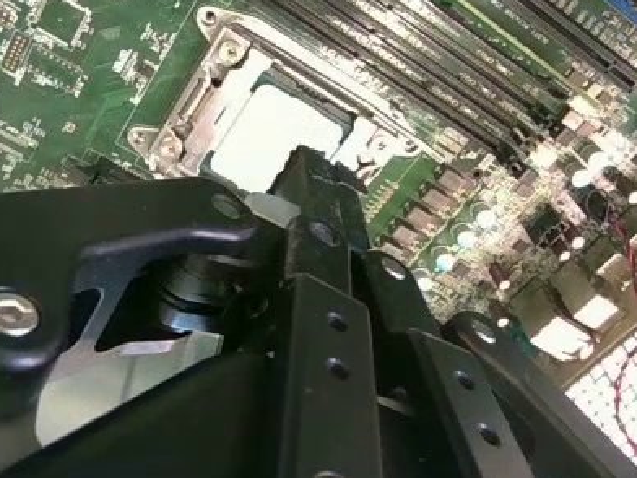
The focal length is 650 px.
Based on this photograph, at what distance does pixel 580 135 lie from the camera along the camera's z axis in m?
0.269

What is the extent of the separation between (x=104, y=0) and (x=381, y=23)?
101mm

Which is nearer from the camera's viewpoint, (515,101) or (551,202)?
(515,101)

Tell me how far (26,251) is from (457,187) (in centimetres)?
21.7

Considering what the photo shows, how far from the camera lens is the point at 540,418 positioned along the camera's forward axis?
10.4 cm

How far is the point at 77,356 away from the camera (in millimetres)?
92

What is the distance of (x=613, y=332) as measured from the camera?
0.942ft

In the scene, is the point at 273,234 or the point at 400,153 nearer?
the point at 273,234

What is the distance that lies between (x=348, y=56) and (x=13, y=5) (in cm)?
12.5

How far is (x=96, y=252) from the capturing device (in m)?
0.084

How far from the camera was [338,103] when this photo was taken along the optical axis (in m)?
0.249

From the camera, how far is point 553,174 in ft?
0.912

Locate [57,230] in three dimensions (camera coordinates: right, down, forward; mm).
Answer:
(-34, -1, 83)

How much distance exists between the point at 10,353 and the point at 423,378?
0.055 metres

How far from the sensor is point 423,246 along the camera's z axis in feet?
0.964

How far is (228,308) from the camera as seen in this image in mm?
111

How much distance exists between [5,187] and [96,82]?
66mm

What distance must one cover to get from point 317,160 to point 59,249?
8.7 cm

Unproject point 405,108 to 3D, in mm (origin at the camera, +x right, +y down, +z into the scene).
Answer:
(34, -52, 257)

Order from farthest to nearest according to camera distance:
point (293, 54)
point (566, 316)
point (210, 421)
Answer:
point (566, 316) > point (293, 54) > point (210, 421)

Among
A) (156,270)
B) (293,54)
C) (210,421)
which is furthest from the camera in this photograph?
(293,54)

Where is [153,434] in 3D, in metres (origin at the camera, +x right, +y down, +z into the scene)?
(-0.018, 0.021, 0.068)

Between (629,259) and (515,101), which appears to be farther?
(629,259)
